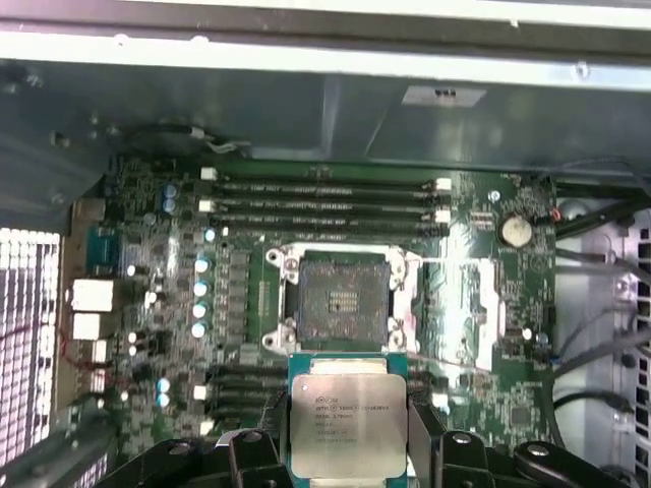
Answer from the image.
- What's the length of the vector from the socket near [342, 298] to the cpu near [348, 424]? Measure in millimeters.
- roughly 120 mm
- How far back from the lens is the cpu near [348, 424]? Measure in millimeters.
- roughly 148 mm
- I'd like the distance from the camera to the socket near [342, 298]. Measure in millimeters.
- roughly 264 mm
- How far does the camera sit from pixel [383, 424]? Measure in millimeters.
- roughly 148 mm
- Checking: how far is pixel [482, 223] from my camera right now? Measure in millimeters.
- roughly 271 mm
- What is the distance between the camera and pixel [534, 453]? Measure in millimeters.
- roughly 104 mm
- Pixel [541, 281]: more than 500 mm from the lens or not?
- nope
